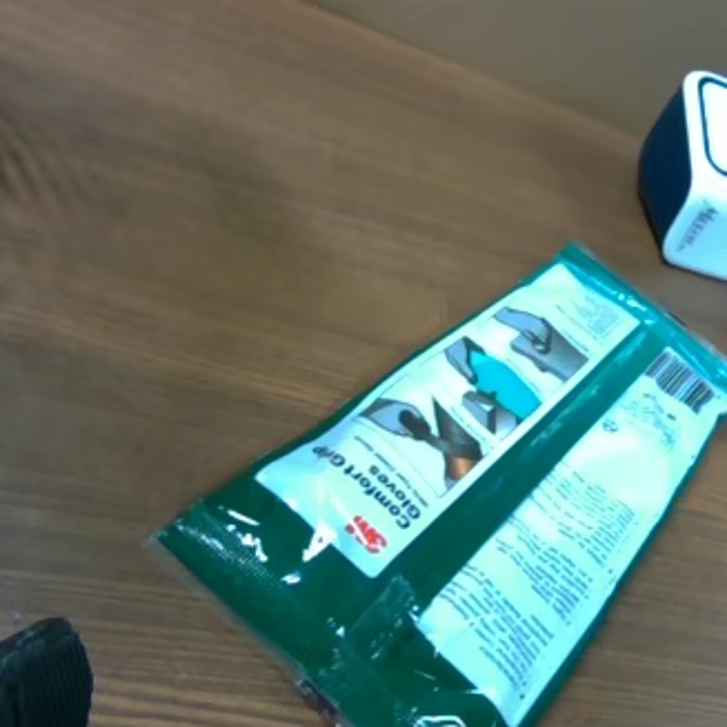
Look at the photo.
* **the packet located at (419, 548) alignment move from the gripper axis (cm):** 1.5 to the left, 9.4 down
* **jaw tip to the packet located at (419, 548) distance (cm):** 17.5
